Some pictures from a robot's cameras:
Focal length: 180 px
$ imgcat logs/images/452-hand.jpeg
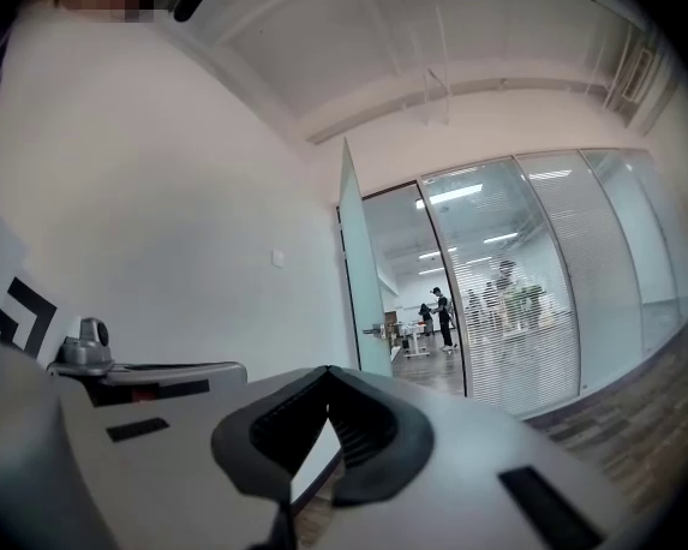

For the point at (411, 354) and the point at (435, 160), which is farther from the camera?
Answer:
The point at (411, 354), by depth.
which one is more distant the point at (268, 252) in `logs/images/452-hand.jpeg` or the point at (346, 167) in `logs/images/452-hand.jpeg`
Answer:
The point at (346, 167) in `logs/images/452-hand.jpeg` is the more distant one.
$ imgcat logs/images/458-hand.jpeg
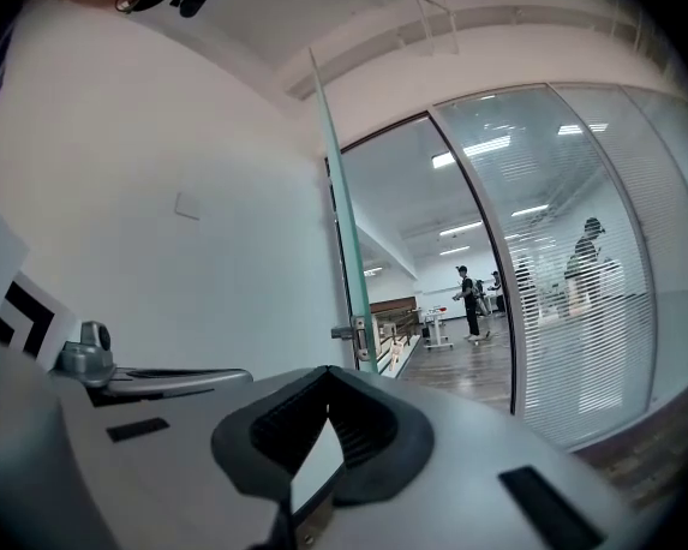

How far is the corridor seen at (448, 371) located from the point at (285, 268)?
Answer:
~2.577 m
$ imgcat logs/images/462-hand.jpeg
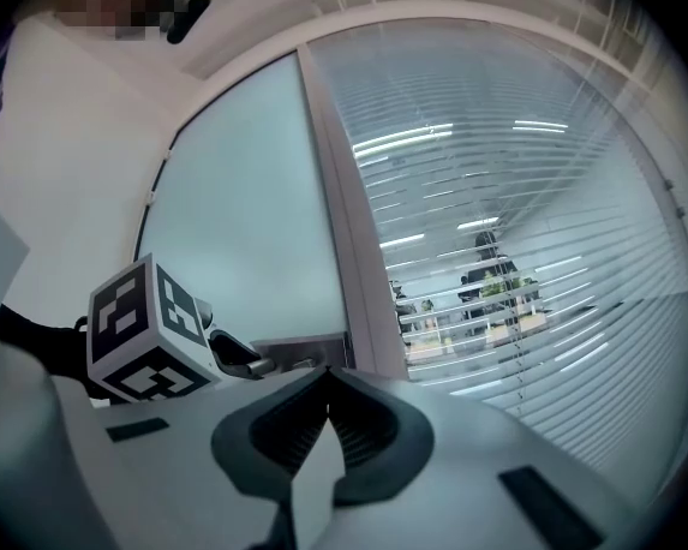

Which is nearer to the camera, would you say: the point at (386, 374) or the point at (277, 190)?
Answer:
The point at (386, 374), I think.
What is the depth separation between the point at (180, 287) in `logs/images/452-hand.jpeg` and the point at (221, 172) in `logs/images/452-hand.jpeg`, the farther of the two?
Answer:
Looks like 0.206 m.
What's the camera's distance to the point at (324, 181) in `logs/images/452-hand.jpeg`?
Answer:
1.957 m or so.
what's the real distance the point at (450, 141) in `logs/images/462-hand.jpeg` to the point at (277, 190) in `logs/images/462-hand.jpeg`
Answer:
Approximately 0.330 m.
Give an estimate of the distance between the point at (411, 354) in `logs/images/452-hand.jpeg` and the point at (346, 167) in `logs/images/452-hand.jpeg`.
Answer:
4.267 m or so.
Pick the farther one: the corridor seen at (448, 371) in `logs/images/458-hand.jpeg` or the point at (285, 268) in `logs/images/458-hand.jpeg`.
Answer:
The corridor seen at (448, 371) in `logs/images/458-hand.jpeg`, it's more distant.
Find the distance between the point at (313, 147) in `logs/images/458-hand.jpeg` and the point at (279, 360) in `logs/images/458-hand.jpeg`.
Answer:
~1.606 m
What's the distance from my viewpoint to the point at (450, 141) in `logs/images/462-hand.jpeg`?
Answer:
I'd estimate 0.243 m.
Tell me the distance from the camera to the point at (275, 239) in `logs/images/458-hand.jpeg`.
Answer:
It's 0.784 m away.
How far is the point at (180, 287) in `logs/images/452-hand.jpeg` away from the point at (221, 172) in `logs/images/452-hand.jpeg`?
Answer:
approx 0.559 m
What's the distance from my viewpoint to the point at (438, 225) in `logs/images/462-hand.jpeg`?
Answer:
It's roughly 0.228 m from the lens.
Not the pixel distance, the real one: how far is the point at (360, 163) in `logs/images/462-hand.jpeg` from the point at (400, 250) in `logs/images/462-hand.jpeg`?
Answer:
Straight line: 0.162 m.
